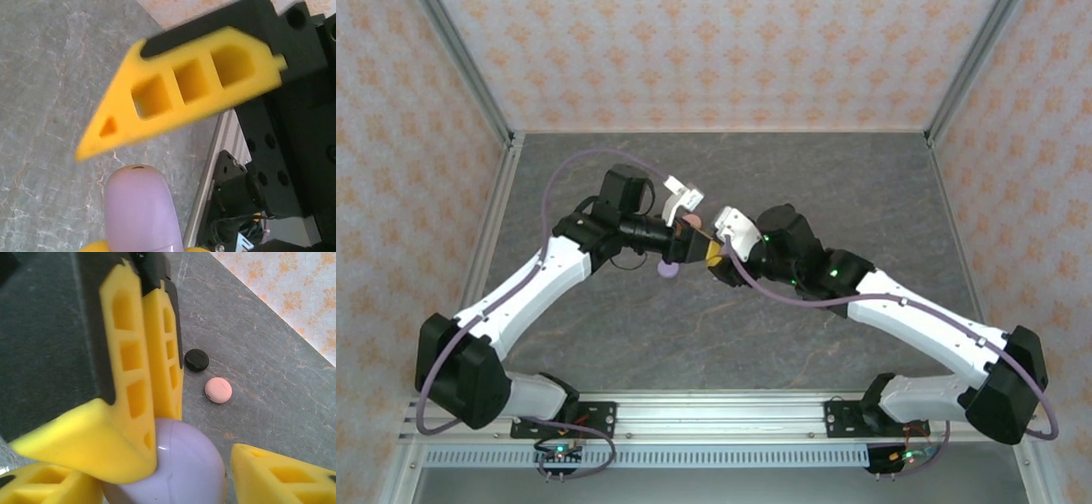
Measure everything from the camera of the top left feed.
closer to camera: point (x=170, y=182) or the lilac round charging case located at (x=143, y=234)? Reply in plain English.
Looking at point (x=170, y=182) and the lilac round charging case located at (x=143, y=234), the camera sits closer to the lilac round charging case located at (x=143, y=234).
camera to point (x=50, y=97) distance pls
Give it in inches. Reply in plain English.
The camera sees point (x=50, y=97) at a depth of 15.6 in.
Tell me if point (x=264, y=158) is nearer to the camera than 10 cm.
No
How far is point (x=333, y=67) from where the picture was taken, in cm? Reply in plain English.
Looking through the camera, point (x=333, y=67) is about 11.4 cm away.
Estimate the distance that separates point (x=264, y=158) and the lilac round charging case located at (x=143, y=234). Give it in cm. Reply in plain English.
The distance separating point (x=264, y=158) and the lilac round charging case located at (x=143, y=234) is roughly 8.0 cm.
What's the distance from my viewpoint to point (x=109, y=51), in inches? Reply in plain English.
Point (x=109, y=51) lies at roughly 20.1 in from the camera.
